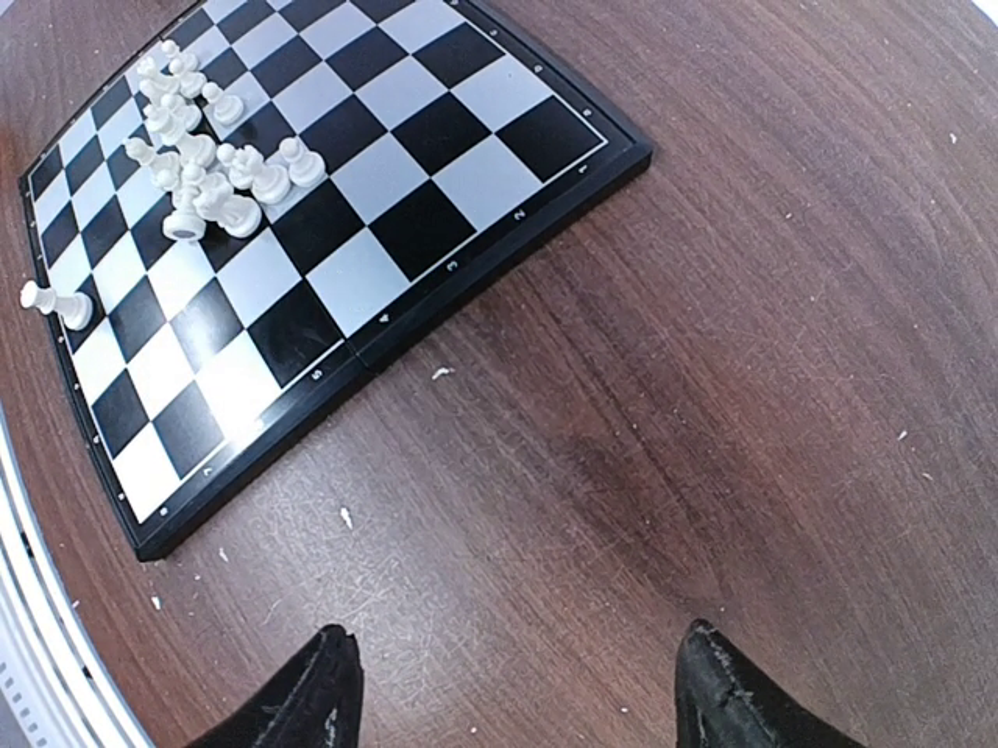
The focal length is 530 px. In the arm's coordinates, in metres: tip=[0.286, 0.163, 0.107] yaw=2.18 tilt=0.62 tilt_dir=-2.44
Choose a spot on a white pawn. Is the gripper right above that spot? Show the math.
White pawn: at (306, 167)
Spot straight below the gripper: (533, 568)
Gap right in the image ≈ -0.088 m
Gap up in the image ≈ 0.159 m
Image right, in the arm's axes = (cos(yaw), sin(yaw)) = (cos(2.18), sin(2.18)) = (-0.572, 0.820)
Image up, in the arm's axes = (-sin(yaw), cos(yaw)) = (-0.820, -0.572)
Move = gap right · image right + gap up · image up = -0.088 · (-0.572, 0.820) + 0.159 · (-0.820, -0.572) = (-0.080, -0.163) m
Goal = tip + move = (0.286, 0.163) + (-0.080, -0.163) = (0.206, 0.000) m
Distance to move = √((-0.080)² + (-0.163)²) = 0.182 m
Lined up (within 0.02 m)? 0.182 ≥ 0.02, so no
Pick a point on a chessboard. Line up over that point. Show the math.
Chessboard: at (462, 144)
Spot straight below the gripper: (533, 568)
Gap right in the image ≈ -0.023 m
Gap up in the image ≈ 0.165 m
Image right, in the arm's axes = (cos(yaw), sin(yaw)) = (cos(2.18), sin(2.18)) = (-0.572, 0.820)
Image up, in the arm's axes = (-sin(yaw), cos(yaw)) = (-0.820, -0.572)
Move = gap right · image right + gap up · image up = -0.023 · (-0.572, 0.820) + 0.165 · (-0.820, -0.572) = (-0.122, -0.113) m
Goal = tip + move = (0.286, 0.163) + (-0.122, -0.113) = (0.164, 0.050) m
Distance to move = √((-0.122)² + (-0.113)²) = 0.166 m
Lined up already (within 0.02 m)? 0.166 ≥ 0.02, so no
